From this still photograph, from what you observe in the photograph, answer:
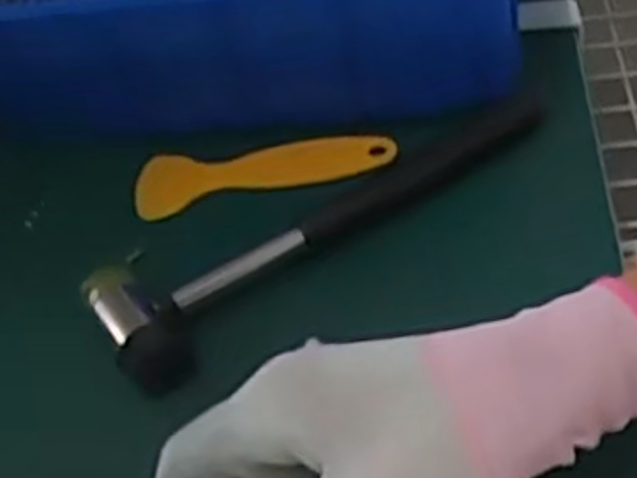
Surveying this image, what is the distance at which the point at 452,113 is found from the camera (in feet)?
1.66

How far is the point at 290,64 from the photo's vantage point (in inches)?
20.20

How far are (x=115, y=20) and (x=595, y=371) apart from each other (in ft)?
0.95

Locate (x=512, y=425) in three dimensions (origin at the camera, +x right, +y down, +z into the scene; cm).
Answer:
(5.6, 5.4, 29.3)

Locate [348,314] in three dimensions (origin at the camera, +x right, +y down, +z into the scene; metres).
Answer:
(0.014, 0.034, 0.459)

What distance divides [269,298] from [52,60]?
171 mm

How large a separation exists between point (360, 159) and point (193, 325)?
120mm

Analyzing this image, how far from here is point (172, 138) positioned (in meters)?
0.53

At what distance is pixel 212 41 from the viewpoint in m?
0.50

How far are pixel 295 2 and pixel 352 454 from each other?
0.778 feet

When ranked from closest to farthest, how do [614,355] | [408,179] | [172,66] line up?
1. [614,355]
2. [408,179]
3. [172,66]

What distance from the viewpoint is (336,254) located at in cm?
45.1

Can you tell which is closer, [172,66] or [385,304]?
[385,304]

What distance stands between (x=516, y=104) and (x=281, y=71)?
0.392 feet

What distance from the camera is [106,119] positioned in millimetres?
559

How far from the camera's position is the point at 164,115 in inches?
21.86

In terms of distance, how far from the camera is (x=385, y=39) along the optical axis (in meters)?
0.49

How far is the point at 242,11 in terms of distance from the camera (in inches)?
18.59

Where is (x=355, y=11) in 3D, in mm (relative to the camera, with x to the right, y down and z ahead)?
(17, -104, 471)

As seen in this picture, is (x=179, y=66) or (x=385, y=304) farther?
(x=179, y=66)

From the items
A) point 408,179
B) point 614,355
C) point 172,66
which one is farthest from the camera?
point 172,66

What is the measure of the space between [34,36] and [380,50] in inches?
6.39
